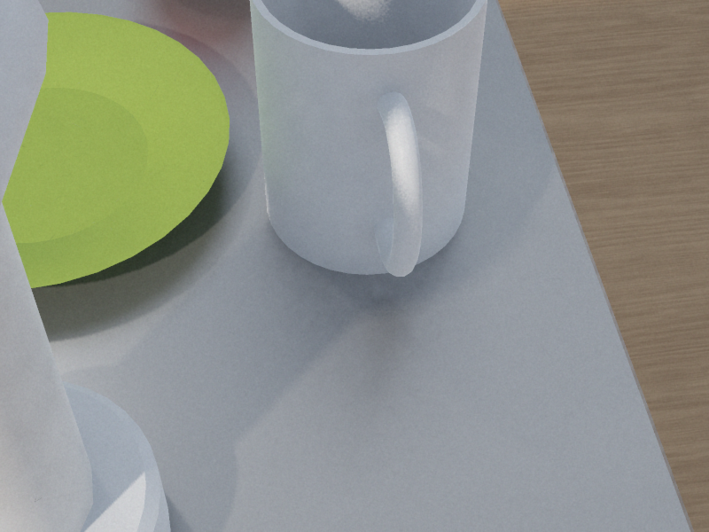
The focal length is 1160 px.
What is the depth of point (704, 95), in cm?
151.2
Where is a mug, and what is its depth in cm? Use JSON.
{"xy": [348, 117], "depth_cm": 40.1}
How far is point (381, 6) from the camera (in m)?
0.46
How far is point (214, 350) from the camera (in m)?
0.44
